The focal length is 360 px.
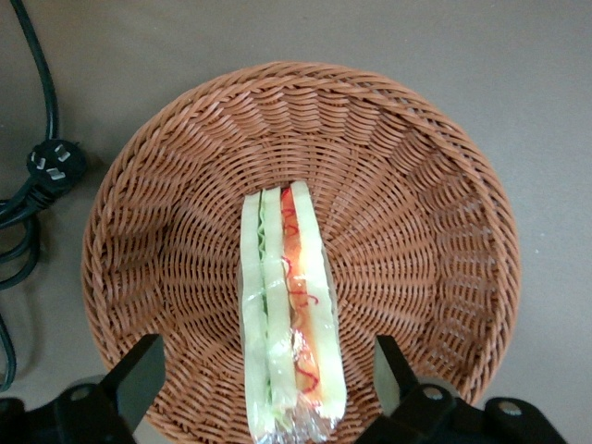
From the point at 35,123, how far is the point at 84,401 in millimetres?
262

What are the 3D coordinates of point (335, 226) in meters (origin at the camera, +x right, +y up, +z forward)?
(0.027, 0.001, 0.269)

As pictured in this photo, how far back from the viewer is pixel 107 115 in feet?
0.91

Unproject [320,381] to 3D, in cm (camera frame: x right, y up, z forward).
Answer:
(1.1, -7.7, 17.8)

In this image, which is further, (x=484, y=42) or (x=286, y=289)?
(x=484, y=42)

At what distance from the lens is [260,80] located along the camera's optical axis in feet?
0.70

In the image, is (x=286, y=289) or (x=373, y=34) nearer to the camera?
(x=286, y=289)

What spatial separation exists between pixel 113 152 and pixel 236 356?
0.624 ft

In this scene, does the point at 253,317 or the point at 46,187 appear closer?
the point at 253,317

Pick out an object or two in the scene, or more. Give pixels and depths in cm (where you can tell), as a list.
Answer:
- clear-wrapped white-bread sandwich wedge (289,315)
- round reddish-brown wicker basket (435,232): 27.1 cm

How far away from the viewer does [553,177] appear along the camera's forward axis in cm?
27.9

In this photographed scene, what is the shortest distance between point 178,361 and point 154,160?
15.8cm

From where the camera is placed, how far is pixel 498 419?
0.304 feet

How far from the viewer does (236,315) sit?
283mm

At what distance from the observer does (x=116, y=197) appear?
23.0cm

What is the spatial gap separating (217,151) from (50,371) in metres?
0.25

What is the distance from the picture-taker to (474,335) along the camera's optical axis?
251 mm

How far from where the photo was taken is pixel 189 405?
275 millimetres
